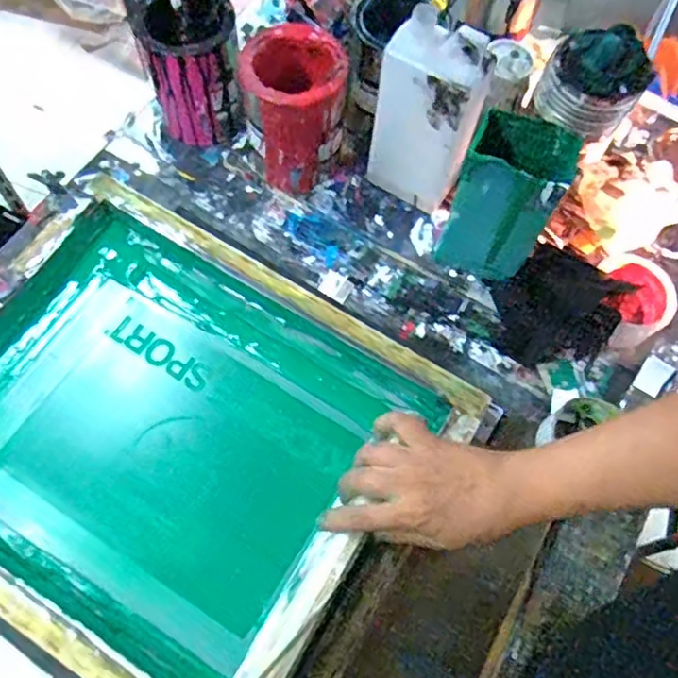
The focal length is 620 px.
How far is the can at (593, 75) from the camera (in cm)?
67.1
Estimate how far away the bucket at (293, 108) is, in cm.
69.3
